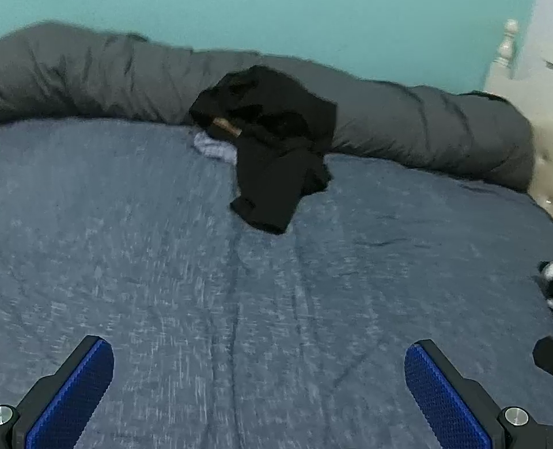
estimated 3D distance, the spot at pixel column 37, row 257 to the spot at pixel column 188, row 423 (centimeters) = 32.3
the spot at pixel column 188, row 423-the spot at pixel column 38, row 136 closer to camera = spot at pixel column 188, row 423
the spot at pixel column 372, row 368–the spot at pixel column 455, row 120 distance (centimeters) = 82.3
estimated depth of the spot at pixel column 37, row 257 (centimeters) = 42.5
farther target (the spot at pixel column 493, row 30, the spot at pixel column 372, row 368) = spot at pixel column 493, row 30
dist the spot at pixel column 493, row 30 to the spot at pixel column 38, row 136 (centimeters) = 159.0
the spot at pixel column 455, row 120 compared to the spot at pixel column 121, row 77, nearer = spot at pixel column 121, row 77
